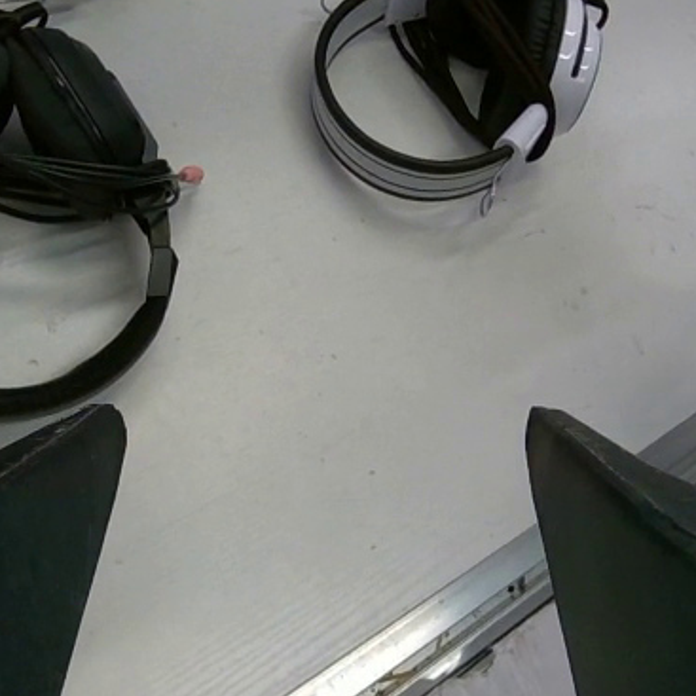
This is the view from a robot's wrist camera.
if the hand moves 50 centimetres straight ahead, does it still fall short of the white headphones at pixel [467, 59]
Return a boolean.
False
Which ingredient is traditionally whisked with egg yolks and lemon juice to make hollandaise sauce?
Melted butter
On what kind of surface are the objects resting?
They are resting on a flat, whitish surface with small marks and a metal strip along one side.
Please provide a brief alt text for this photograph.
Two pairs of headphones between gripper fingers
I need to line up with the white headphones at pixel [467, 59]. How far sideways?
Right by 8.4 centimetres.
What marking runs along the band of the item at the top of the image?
Thin dark lines along its length
